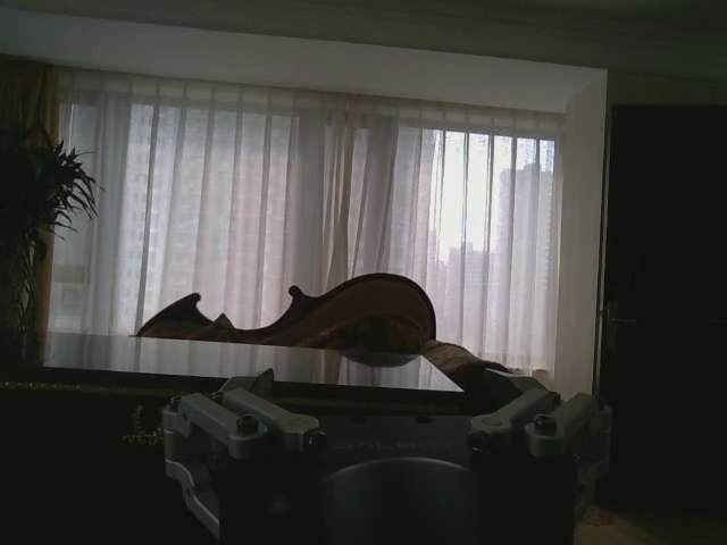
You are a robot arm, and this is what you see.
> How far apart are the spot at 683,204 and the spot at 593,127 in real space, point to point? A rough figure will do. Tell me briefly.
Around 0.6 m, point to point.
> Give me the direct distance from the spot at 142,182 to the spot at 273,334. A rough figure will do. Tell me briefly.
Looks like 1.5 m.
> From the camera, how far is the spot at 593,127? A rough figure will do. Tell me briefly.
The camera is 2.3 m from the spot at 593,127.
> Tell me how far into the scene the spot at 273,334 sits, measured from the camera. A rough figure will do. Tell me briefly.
The spot at 273,334 sits about 2.4 m away.
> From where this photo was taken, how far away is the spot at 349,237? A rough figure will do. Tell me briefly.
It's 3.1 m away.
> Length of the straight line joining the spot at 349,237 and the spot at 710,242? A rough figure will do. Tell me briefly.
It's about 2.0 m.
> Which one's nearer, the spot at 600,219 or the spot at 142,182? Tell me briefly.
The spot at 600,219 is closer to the camera.
